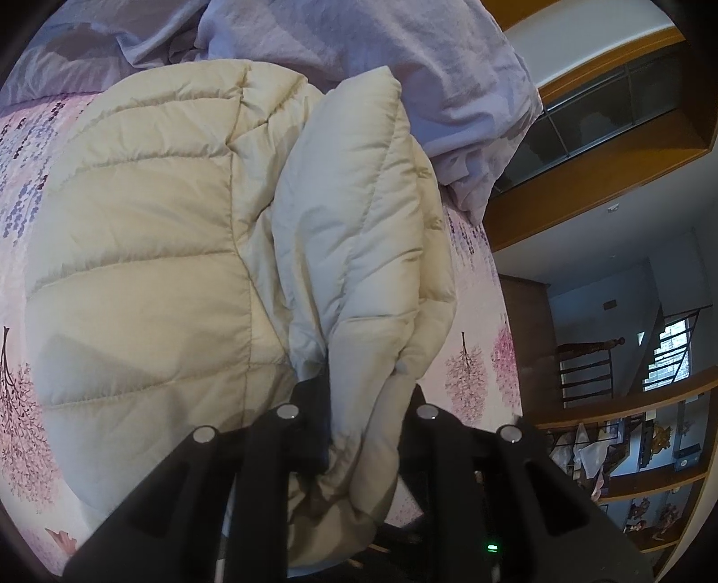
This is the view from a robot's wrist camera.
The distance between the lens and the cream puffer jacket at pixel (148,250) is 0.10 m.
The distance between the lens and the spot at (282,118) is 0.15 m.
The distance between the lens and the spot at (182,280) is 0.11 m.
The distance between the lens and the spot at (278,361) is 0.14 m.
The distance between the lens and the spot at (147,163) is 0.11 m.
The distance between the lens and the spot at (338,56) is 0.22 m.
